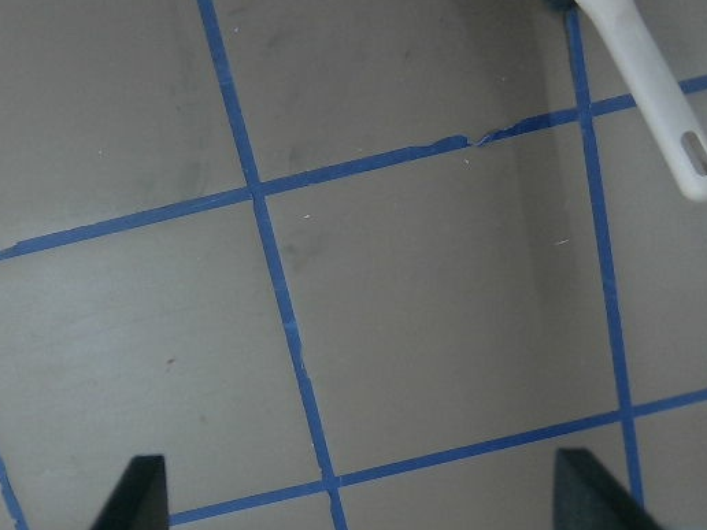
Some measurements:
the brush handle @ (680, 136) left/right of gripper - right
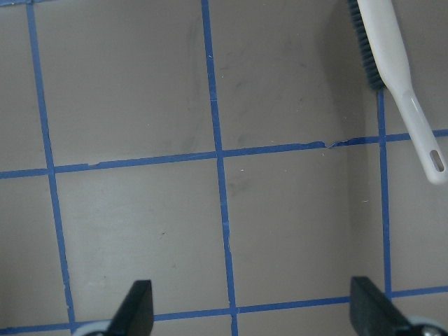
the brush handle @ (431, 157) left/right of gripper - right
